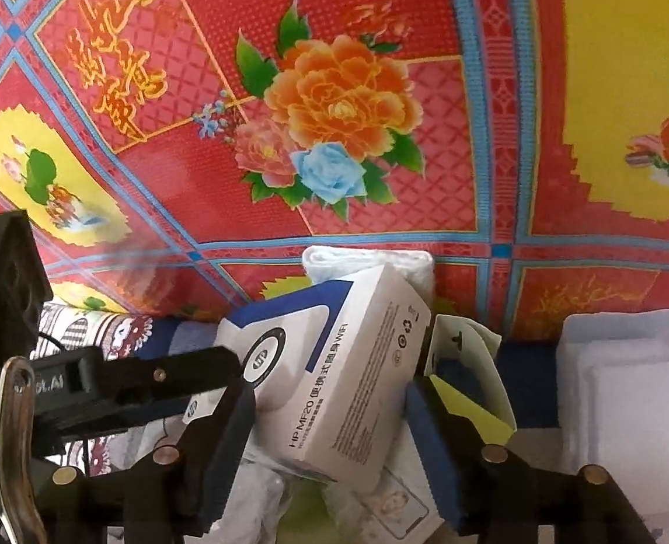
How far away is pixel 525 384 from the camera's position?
0.513ft

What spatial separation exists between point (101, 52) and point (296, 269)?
0.126m

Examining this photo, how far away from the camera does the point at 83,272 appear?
9.45 inches

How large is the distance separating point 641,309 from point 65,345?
1.562 ft

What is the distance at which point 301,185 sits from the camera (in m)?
0.123

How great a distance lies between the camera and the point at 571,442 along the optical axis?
0.389 feet

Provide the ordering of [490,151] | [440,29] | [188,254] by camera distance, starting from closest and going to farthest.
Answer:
[440,29] < [490,151] < [188,254]

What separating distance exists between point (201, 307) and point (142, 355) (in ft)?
0.256

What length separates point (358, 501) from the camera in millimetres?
104

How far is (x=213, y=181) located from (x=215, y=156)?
0.014 m

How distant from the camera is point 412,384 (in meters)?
0.107

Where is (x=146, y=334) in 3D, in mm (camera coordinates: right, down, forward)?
(-156, 50, 267)

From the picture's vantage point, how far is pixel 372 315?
0.357ft

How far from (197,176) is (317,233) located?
0.053 m

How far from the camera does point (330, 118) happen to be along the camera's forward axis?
0.318ft

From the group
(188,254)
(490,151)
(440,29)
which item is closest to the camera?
(440,29)

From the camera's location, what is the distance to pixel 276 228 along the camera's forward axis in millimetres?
146

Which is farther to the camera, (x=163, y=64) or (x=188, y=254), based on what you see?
(x=188, y=254)

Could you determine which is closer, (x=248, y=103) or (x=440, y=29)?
(x=440, y=29)

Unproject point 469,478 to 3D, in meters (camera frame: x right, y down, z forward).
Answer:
(0.030, 0.045, 0.067)

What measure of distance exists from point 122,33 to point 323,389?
125 millimetres

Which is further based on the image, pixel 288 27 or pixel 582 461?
pixel 582 461

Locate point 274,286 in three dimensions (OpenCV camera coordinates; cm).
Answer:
(-3.2, 0.7, 18.8)
